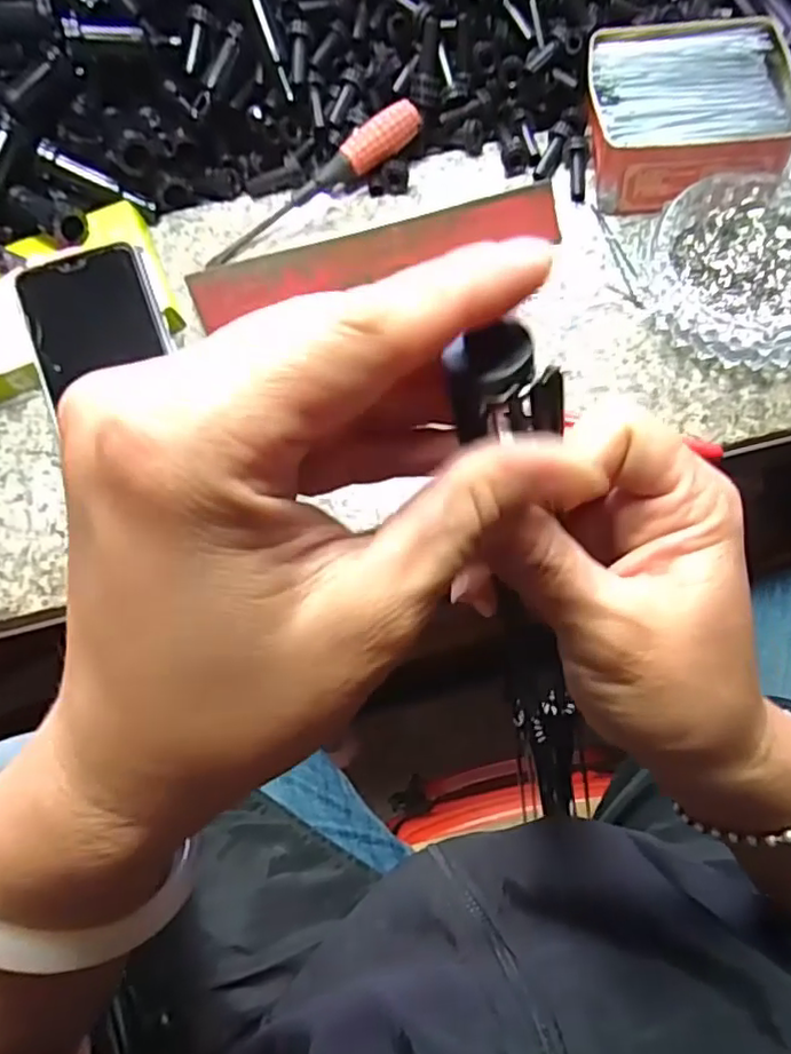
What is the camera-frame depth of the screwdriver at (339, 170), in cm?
43.9
